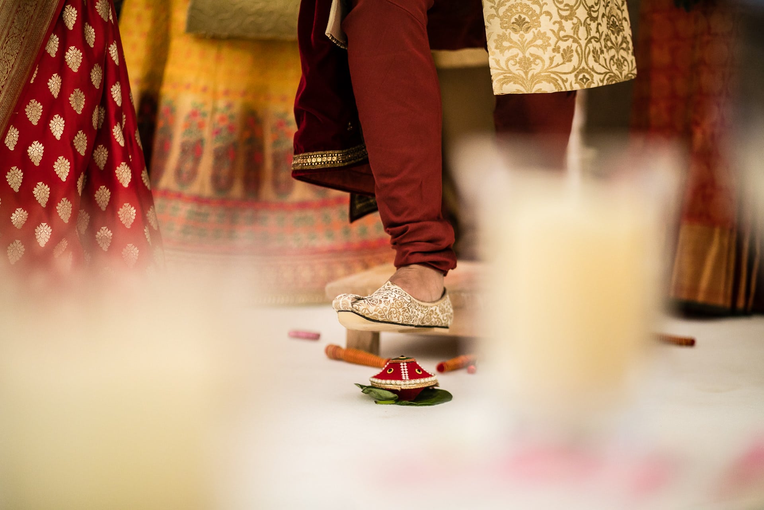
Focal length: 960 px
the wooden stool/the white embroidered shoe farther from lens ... The wooden stool.
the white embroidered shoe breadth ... 0.1 meters.
